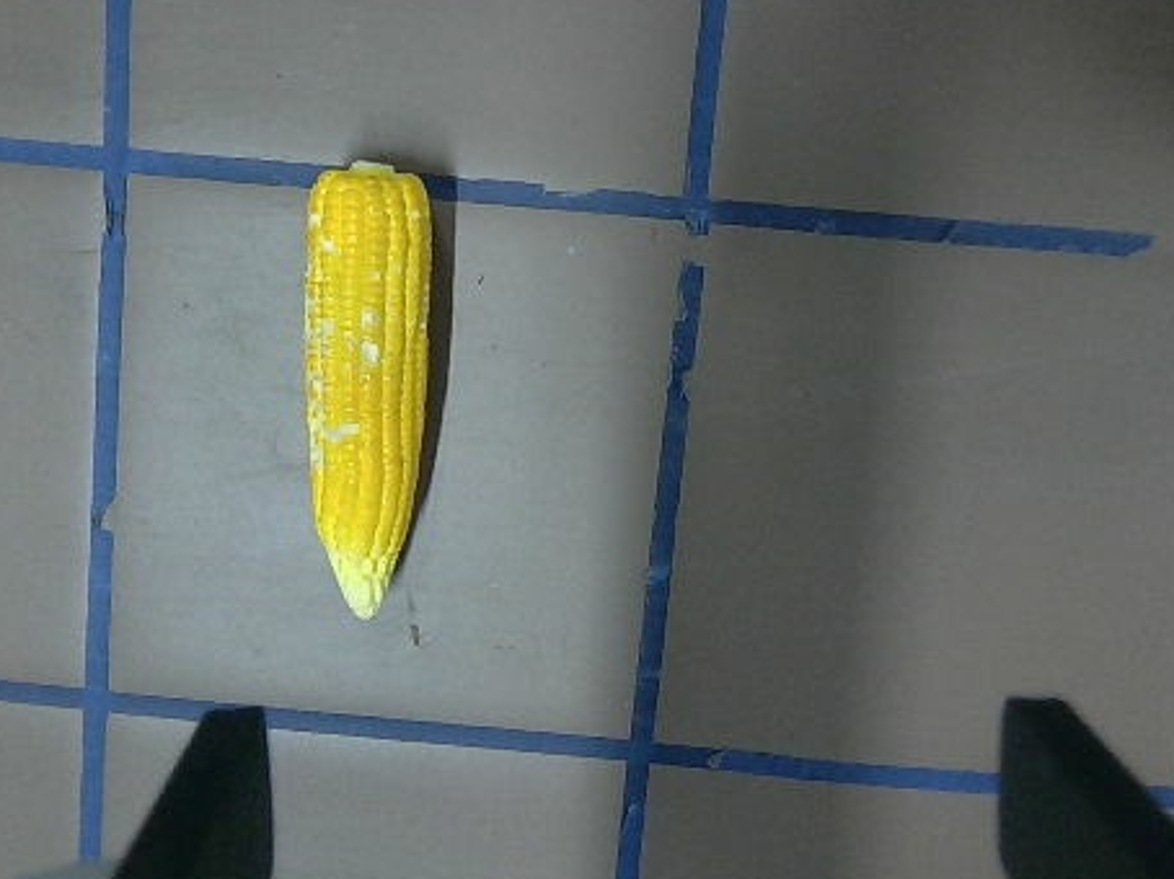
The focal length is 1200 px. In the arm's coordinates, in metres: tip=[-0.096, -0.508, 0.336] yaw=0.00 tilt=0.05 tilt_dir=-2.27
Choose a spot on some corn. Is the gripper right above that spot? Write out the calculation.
Corn: pixel (365, 213)
Going straight down, the gripper lands at: (587, 324)
Gap right in the picture ≈ -0.086 m
Gap up in the picture ≈ 0.048 m
Picture right, in the arm's axes = (cos(yaw), sin(yaw)) = (cos(0.00), sin(0.00)) = (1.000, 0.000)
Picture up, in the arm's axes = (-sin(yaw), cos(yaw)) = (0.000, 1.000)
Move = gap right × picture right + gap up × picture up = -0.086 × (1.000, 0.000) + 0.048 × (0.000, 1.000) = (-0.086, 0.048) m
Goal = tip + move = (-0.096, -0.508) + (-0.086, 0.048) = (-0.182, -0.460) m
Length of the move = √((-0.086)² + 0.048²) = 0.098 m
Lined up (within 0.02 m)? 0.098 ≥ 0.02, so no
